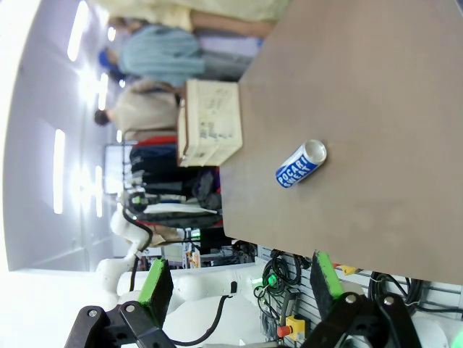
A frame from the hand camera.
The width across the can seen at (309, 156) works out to 52 millimetres.
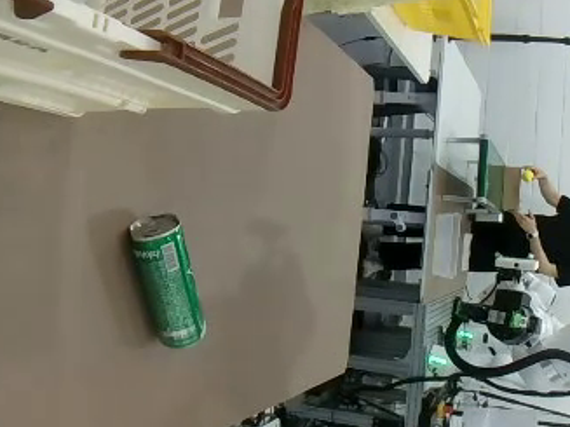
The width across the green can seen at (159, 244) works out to 50 millimetres.
